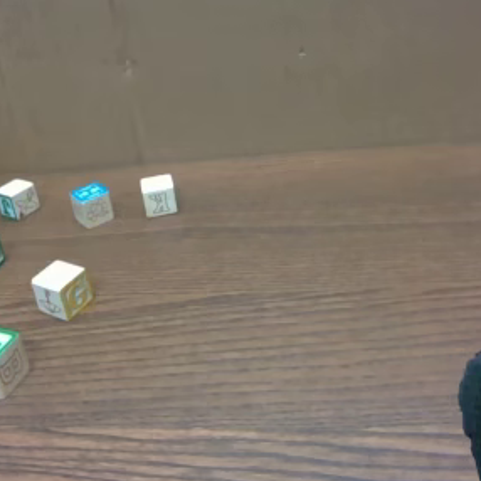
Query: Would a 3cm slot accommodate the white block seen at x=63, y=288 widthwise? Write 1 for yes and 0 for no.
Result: 0
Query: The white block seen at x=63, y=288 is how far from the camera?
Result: 39.5cm
